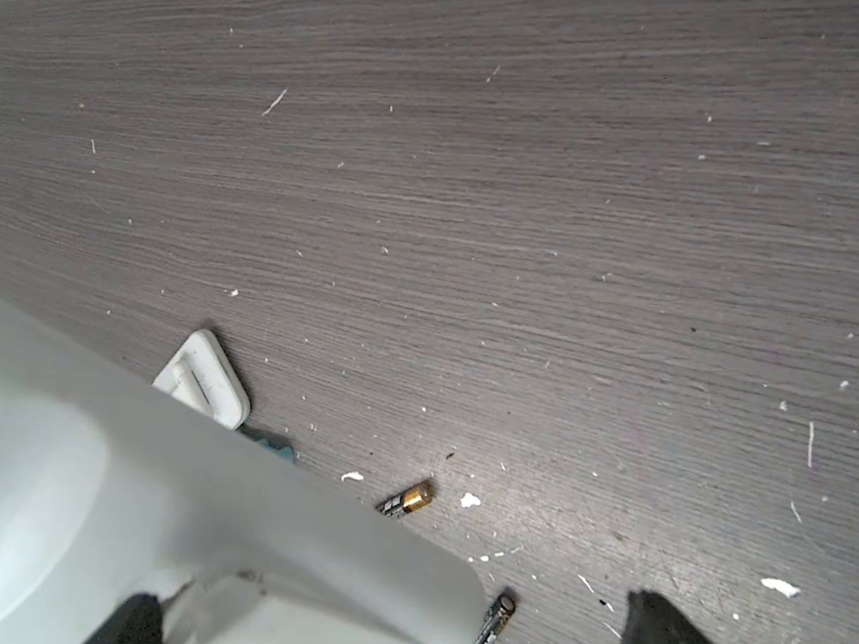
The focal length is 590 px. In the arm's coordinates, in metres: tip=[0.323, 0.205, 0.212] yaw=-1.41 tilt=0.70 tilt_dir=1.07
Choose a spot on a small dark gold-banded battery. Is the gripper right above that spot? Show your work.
Small dark gold-banded battery: at (504, 603)
Where the gripper would land: (639, 384)
Offset right in the picture ~ -0.062 m
Offset up in the picture ~ -0.112 m
Picture right, in the arm's axes = (cos(yaw), sin(yaw)) = (cos(-1.41), sin(-1.41)) = (0.160, -0.987)
Picture up, in the arm's axes = (-sin(yaw), cos(yaw)) = (0.987, 0.160)
Move = offset right * picture right + offset up * picture up = -0.062 * (0.160, -0.987) + (-0.112) * (0.987, 0.160) = (-0.120, 0.043) m
New position = tip + move = (0.323, 0.205) + (-0.120, 0.043) = (0.203, 0.248) m
Length of the move = sqrt((-0.120)**2 + 0.043**2) = 0.127 m
Lined up (within 0.02 m)? 0.127 >= 0.02, so no
